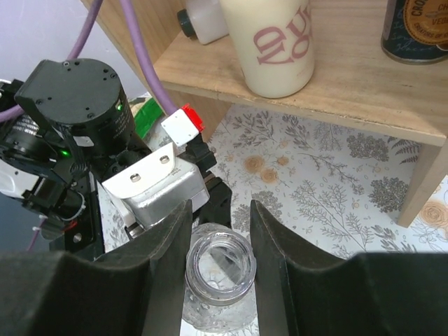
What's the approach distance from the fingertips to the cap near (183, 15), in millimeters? roughly 327 millimetres
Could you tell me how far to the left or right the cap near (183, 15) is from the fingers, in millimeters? 57 millimetres to the left
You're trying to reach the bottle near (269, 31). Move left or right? right
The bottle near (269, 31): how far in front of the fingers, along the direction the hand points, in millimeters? roughly 156 millimetres
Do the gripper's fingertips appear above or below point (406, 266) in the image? above
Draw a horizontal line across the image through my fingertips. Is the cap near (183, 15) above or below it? above
